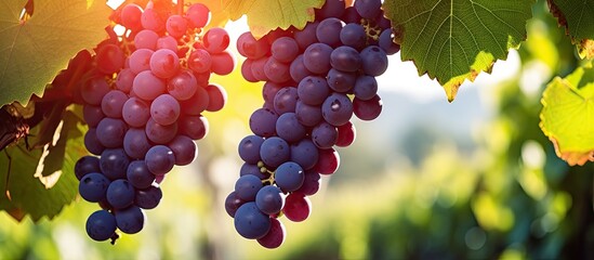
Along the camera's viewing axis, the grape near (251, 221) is 547 mm out.
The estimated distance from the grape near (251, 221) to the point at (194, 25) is 102 mm.
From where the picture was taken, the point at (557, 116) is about 630 mm away.
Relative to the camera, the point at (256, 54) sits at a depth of 578 mm.
